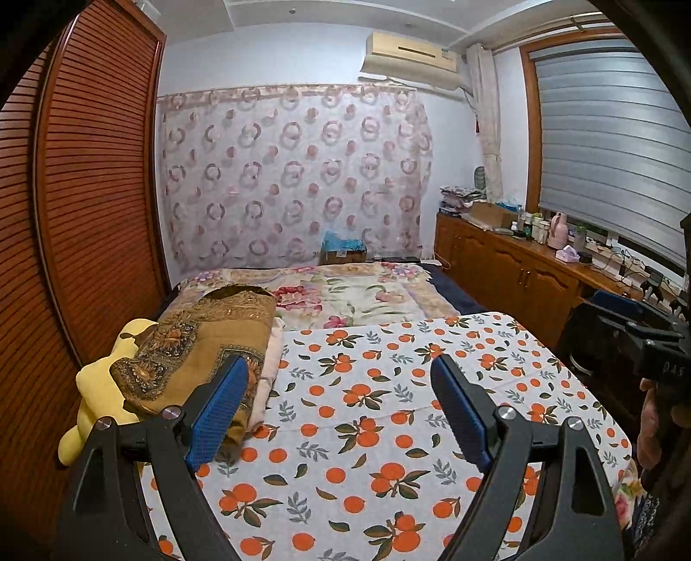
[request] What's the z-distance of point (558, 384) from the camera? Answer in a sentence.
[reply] In this image, the depth of point (558, 384) is roughly 12.5 inches.
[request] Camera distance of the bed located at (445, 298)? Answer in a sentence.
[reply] The camera sees the bed located at (445, 298) at a depth of 47.0 inches.
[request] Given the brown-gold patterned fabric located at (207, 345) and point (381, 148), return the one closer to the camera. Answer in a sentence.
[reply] Checking the brown-gold patterned fabric located at (207, 345) against point (381, 148), the one with less depth is the brown-gold patterned fabric located at (207, 345).
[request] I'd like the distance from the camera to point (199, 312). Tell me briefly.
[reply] Point (199, 312) appears at a camera distance of 16.8 inches.
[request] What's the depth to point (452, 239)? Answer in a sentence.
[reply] As far as I can tell, point (452, 239) is 80.9 inches from the camera.
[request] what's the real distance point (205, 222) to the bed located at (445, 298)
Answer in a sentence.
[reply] As the crow flies, point (205, 222) to the bed located at (445, 298) is 71.5 inches.
